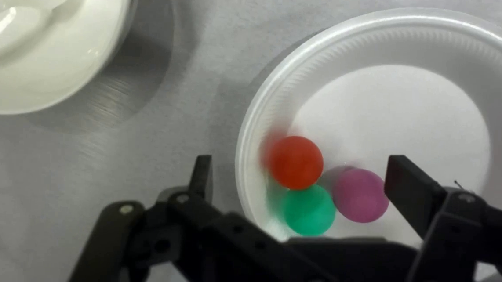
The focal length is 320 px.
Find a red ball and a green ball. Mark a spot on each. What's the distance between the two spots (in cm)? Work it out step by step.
Red ball: pixel (296, 163), depth ~ 22.5 cm
Green ball: pixel (309, 210), depth ~ 22.8 cm
Gap across the image ~ 3.5 cm
Depth gap = 22.8 - 22.5 = 0.3 cm
Straight-line distance = sqrt(gap across the image**2 + depth gap**2) = sqrt(3.5**2 + 0.3**2) = 3.5 cm
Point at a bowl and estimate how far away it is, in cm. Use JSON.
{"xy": [62, 70], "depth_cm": 23.2}
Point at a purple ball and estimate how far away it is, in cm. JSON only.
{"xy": [361, 195], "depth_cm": 22.6}
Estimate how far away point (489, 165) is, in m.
0.241
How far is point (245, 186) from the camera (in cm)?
24.5
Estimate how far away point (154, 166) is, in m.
0.281
